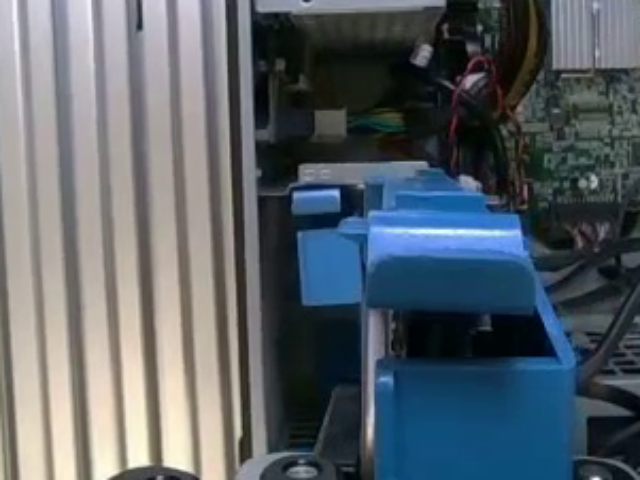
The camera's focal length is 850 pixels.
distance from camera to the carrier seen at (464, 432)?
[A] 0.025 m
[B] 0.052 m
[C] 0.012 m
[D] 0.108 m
D
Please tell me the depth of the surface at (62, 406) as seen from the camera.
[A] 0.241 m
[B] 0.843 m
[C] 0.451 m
C
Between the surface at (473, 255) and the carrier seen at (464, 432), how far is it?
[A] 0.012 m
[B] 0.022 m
B
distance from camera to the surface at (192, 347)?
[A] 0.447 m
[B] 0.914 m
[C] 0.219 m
A
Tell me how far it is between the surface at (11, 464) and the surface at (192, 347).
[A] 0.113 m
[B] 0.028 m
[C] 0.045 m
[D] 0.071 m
A
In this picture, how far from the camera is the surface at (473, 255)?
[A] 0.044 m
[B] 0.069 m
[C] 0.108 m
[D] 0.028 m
C
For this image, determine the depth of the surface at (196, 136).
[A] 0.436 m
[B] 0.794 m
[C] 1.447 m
A
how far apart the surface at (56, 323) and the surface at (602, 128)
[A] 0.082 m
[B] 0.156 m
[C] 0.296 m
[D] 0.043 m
C
